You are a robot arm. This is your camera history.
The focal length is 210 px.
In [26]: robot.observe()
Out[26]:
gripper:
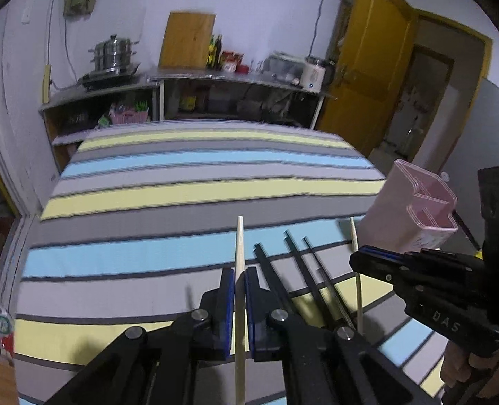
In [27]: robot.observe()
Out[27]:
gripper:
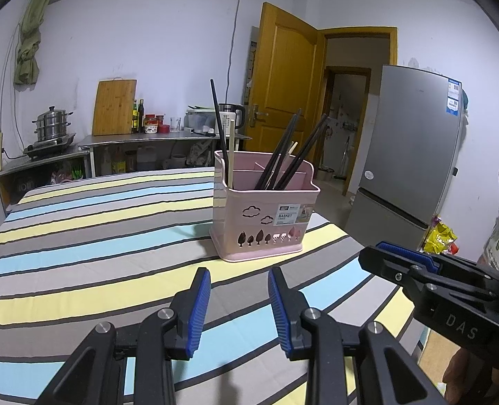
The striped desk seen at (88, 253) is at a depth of 10.0 inches.
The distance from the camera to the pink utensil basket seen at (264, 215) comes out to 11.5 inches.
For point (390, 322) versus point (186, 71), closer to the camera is point (390, 322).
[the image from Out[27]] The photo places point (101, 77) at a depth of 43.9 inches.
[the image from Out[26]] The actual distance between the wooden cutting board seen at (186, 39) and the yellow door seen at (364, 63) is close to 51.2 inches.
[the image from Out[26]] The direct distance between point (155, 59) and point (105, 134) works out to 45.3 inches.
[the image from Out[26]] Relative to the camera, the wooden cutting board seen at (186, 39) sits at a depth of 42.3 inches.
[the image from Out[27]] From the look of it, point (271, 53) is 55.9 inches from the camera.
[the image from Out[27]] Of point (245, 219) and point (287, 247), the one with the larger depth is point (287, 247).
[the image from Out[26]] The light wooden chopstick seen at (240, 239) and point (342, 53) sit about 63.8 inches from each other.
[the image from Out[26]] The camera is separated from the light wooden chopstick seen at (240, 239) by 5.7 inches.
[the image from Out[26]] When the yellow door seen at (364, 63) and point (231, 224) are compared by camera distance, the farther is the yellow door seen at (364, 63).
